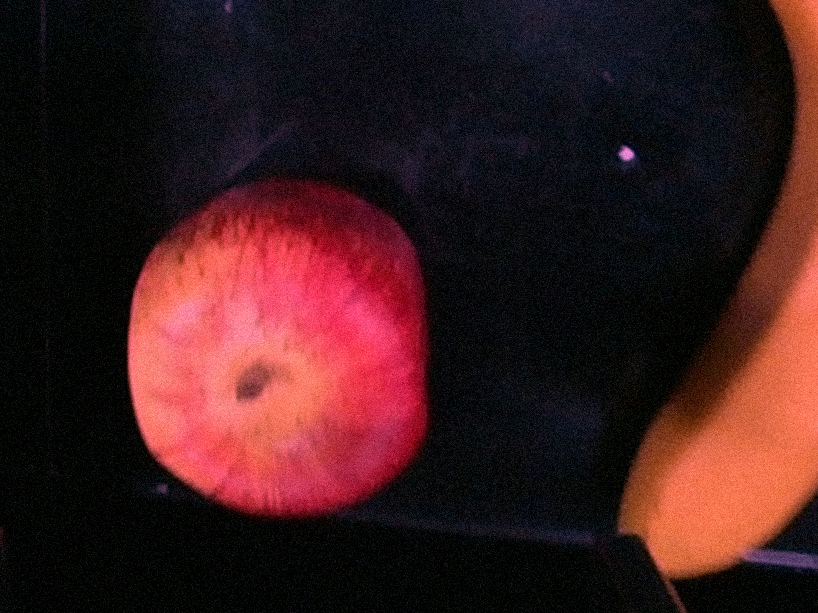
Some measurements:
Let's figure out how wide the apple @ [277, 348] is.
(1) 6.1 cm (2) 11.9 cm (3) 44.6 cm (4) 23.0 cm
1
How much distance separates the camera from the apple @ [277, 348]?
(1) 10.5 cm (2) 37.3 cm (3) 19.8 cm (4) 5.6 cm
3
